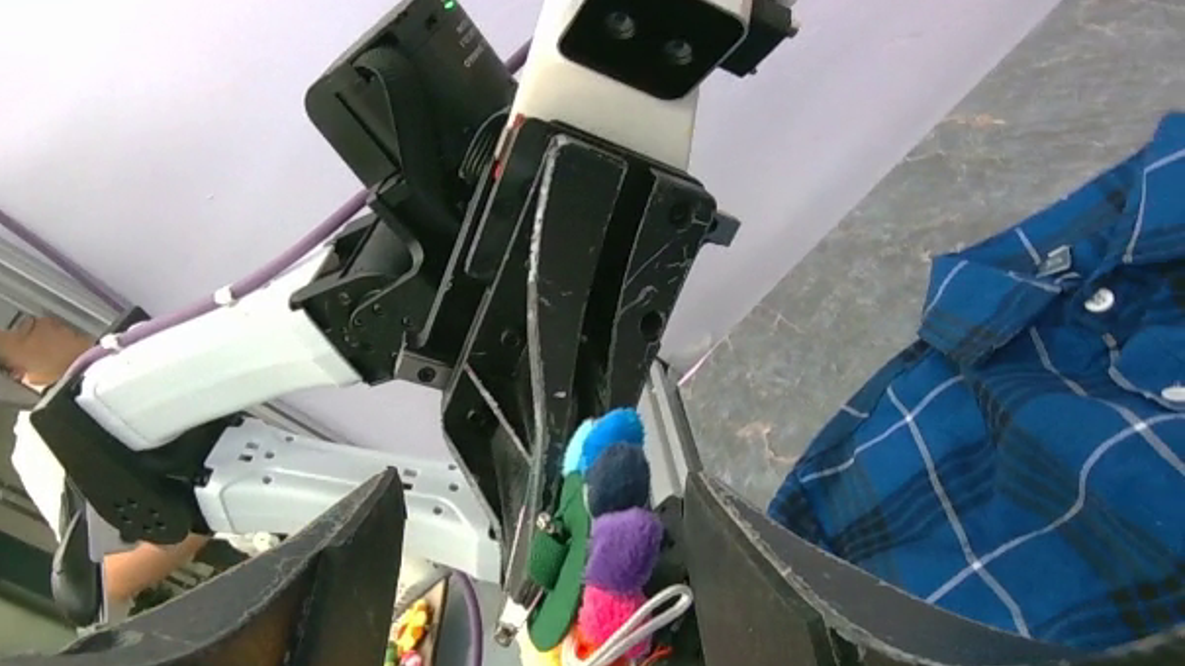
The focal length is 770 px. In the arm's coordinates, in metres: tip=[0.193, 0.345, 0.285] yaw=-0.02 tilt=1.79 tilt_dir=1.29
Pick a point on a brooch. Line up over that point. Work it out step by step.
Brooch: pixel (598, 567)
Going straight down, the gripper lands at: (618, 538)
Gap right in the image ≈ -0.007 m
Gap up in the image ≈ -0.002 m
Image right, in the arm's axes = (cos(yaw), sin(yaw)) = (cos(-0.02), sin(-0.02)) = (1.000, -0.020)
Image up, in the arm's axes = (-sin(yaw), cos(yaw)) = (0.020, 1.000)
Move = gap right * image right + gap up * image up = -0.007 * (1.000, -0.020) + (-0.002) * (0.020, 1.000) = (-0.007, -0.002) m
New position = tip + move = (0.193, 0.345) + (-0.007, -0.002) = (0.186, 0.343) m
Length of the move = sqrt((-0.007)^2 + (-0.002)^2) = 0.007 m
Lined up to begin with (within 0.02 m)? 0.007 < 0.02, so yes
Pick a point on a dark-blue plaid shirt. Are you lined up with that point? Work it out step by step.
Dark-blue plaid shirt: pixel (1031, 461)
Going straight down, the gripper lands at: (618, 538)
Gap right in the image ≈ 0.058 m
Gap up in the image ≈ 0.162 m
Image right, in the arm's axes = (cos(yaw), sin(yaw)) = (cos(-0.02), sin(-0.02)) = (1.000, -0.020)
Image up, in the arm's axes = (-sin(yaw), cos(yaw)) = (0.020, 1.000)
Move = gap right * image right + gap up * image up = 0.058 * (1.000, -0.020) + 0.162 * (0.020, 1.000) = (0.061, 0.161) m
New position = tip + move = (0.193, 0.345) + (0.061, 0.161) = (0.254, 0.506) m
Length of the move = sqrt(0.061^2 + 0.161^2) = 0.172 m
Lined up (within 0.02 m)? 0.172 >= 0.02, so no
